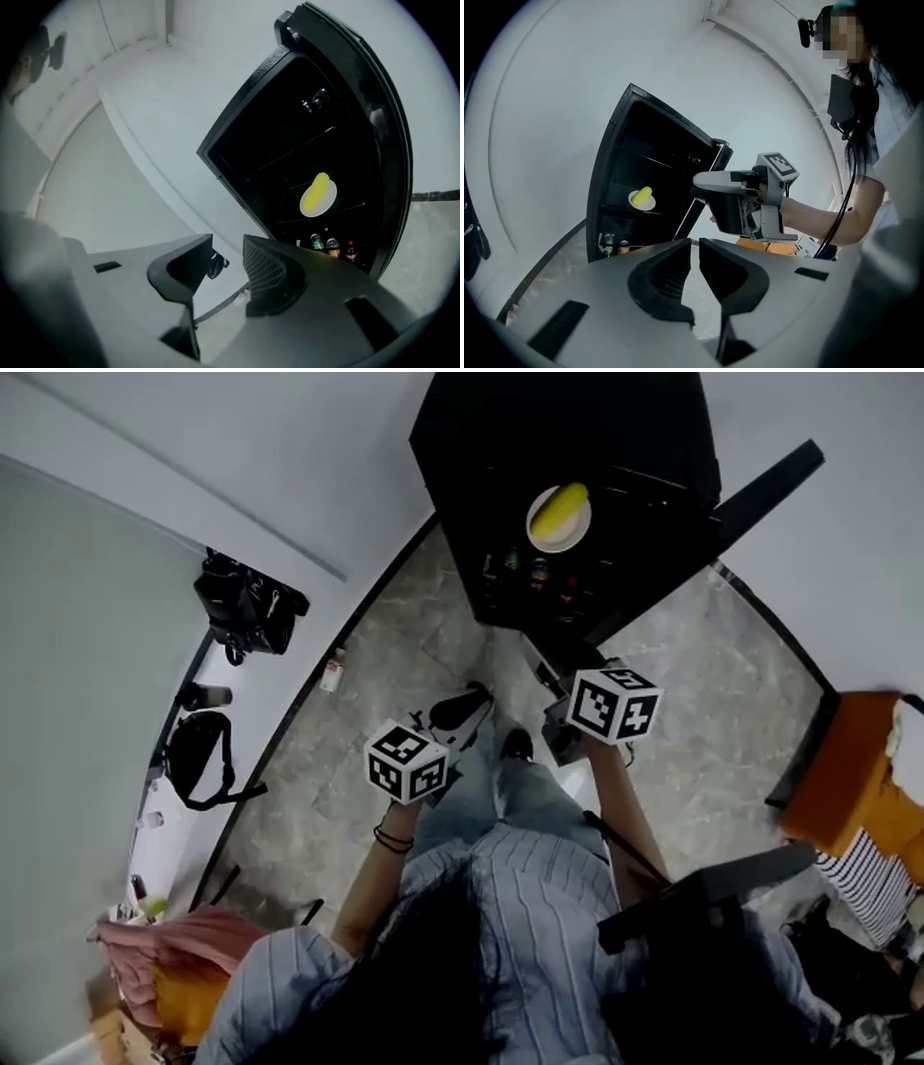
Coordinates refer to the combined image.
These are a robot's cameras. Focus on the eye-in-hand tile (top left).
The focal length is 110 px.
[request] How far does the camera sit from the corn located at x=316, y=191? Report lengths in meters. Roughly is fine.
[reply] About 0.31 meters
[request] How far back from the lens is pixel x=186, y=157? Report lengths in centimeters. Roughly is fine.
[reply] About 70 centimeters
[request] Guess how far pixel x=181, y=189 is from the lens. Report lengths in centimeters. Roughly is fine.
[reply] About 68 centimeters
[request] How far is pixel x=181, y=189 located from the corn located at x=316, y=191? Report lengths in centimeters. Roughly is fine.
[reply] About 72 centimeters
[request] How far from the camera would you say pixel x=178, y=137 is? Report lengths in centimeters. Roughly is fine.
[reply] About 68 centimeters
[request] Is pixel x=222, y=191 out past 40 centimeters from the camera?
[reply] Yes
